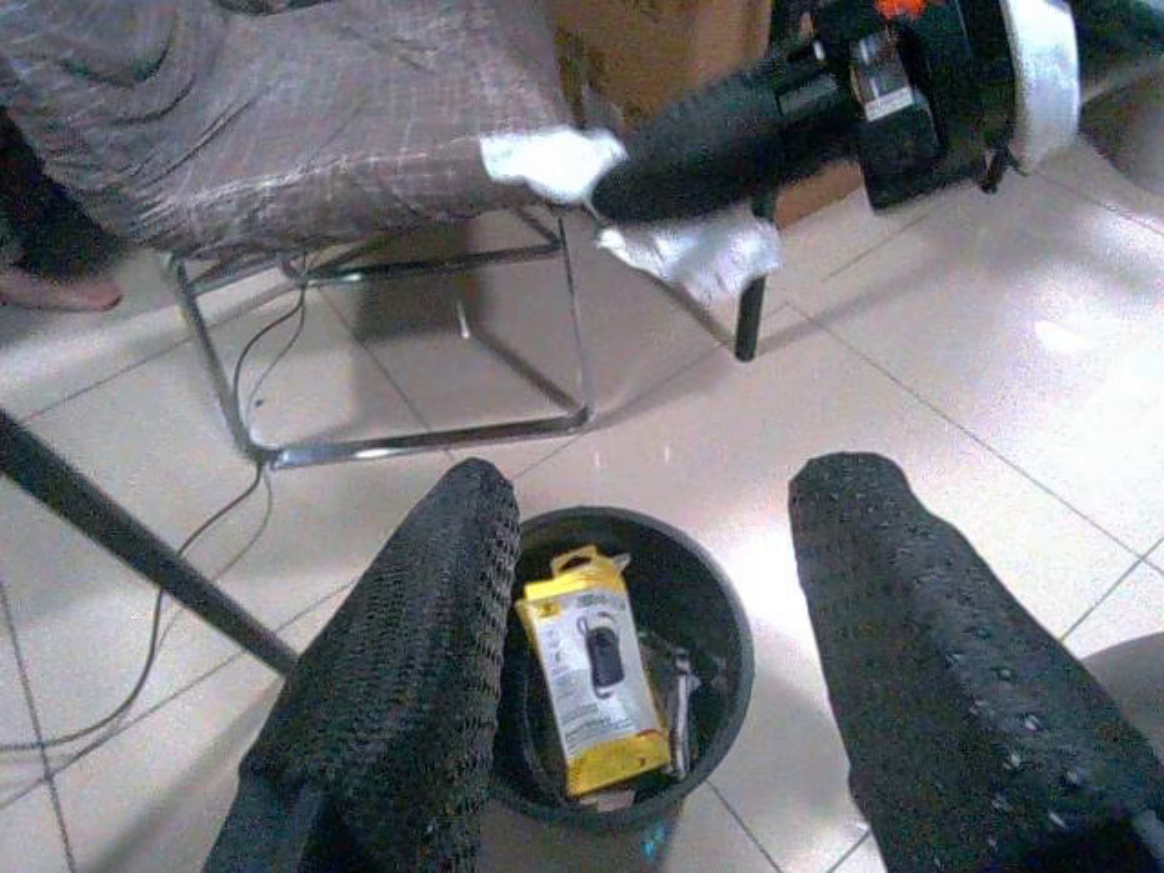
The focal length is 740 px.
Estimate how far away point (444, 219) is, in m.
0.69
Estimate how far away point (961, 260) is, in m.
1.10
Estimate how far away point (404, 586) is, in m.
0.07
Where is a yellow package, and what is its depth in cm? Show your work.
Pixel: (575, 613)
Edges: (560, 558), (621, 780)
Apparent size = √((621 - 560)² + (780 - 558)²) = 230 px
Physical size ≈ 20.4 cm
Depth = focal length × physical size / apparent size = 740 × 20.4 / 230 = 65.6 cm
